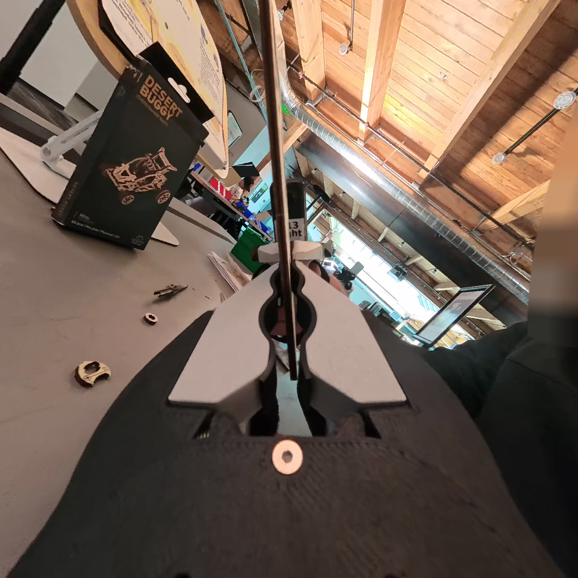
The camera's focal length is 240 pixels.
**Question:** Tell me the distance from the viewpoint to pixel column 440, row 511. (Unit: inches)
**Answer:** approx. 1.7 in

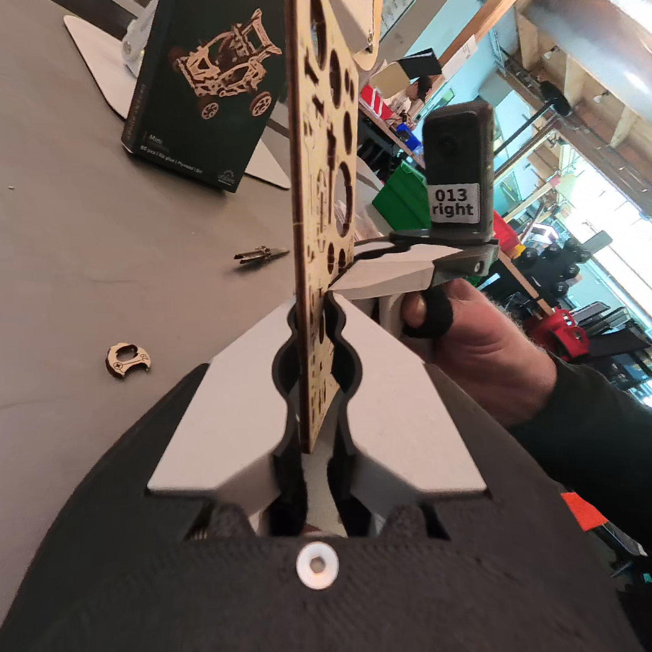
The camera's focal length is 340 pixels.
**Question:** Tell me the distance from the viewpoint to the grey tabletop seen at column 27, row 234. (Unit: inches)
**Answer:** approx. 6.3 in

